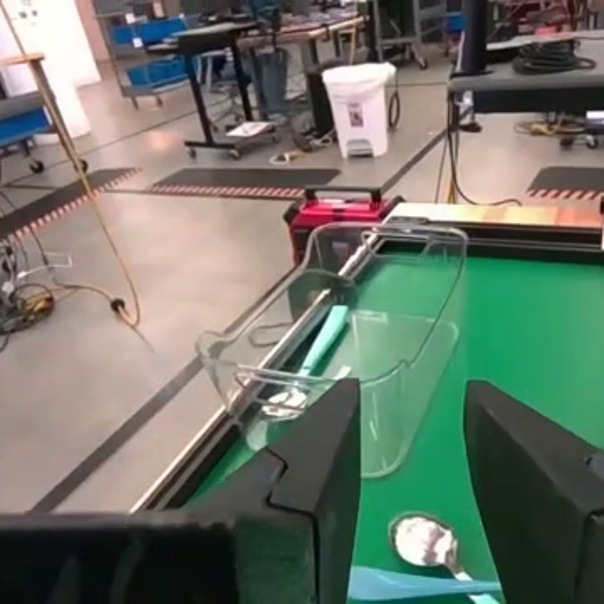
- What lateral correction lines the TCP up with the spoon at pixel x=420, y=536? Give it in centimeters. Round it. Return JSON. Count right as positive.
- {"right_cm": 3}
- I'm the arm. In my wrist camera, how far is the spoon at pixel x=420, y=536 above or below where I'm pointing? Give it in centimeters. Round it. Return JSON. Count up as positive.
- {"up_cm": -22}
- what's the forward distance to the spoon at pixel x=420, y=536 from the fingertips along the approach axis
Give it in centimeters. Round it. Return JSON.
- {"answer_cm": 20}
